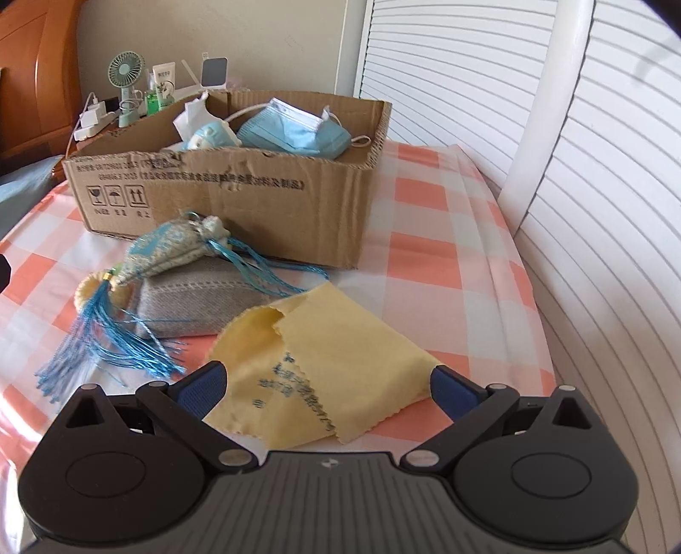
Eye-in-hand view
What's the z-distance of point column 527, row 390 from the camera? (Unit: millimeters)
160 mm.
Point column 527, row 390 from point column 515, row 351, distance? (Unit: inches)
1.1 in.
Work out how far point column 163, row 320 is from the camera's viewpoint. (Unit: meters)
0.167 m.
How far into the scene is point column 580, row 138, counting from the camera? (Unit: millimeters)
212 mm.
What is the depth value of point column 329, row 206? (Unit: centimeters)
17.9 cm.
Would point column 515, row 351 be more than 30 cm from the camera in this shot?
Nope.
